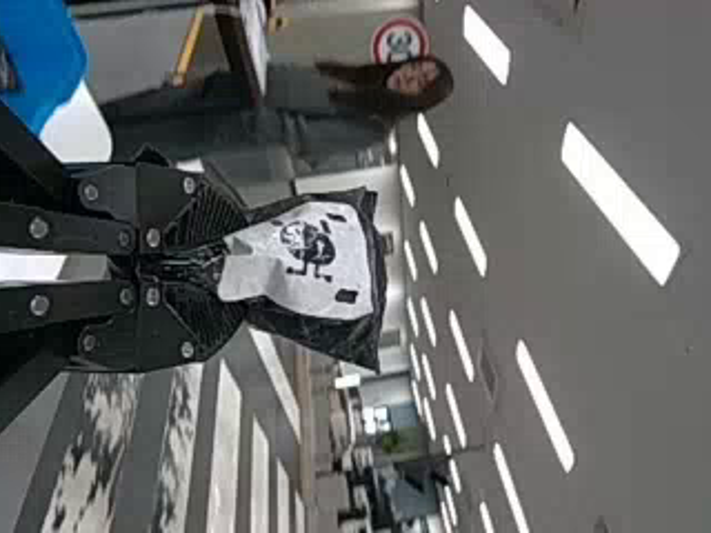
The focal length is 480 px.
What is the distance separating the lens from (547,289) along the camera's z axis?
12.408 feet

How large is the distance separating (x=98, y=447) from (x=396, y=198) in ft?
23.91

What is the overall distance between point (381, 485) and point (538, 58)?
240.37 inches

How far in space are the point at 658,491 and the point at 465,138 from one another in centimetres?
383.2

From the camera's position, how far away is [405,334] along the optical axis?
8.76m

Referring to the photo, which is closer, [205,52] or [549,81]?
[549,81]

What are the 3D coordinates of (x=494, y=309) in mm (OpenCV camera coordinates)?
(1485, 463, 5037)

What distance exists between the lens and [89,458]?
6.455 feet

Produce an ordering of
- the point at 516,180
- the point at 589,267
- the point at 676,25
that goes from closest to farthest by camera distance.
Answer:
the point at 676,25 < the point at 589,267 < the point at 516,180

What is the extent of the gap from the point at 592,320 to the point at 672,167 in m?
1.28

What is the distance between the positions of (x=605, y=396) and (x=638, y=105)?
1879 millimetres

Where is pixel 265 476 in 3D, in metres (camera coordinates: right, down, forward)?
(-0.801, 1.899, 4.433)

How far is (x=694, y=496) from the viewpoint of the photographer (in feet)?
7.70

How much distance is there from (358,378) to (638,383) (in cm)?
585.5

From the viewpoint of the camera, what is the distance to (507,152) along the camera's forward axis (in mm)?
4207

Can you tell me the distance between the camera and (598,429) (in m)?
3.23

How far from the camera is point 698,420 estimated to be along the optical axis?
224.8cm

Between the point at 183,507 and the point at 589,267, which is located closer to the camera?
the point at 183,507

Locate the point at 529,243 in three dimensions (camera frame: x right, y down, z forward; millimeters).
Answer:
(1492, -199, 4003)

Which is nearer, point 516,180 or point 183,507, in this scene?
point 183,507

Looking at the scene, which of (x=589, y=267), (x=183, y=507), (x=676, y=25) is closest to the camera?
(x=676, y=25)

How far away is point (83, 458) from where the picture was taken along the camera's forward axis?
6.321 feet

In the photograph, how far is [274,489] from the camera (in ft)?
15.22
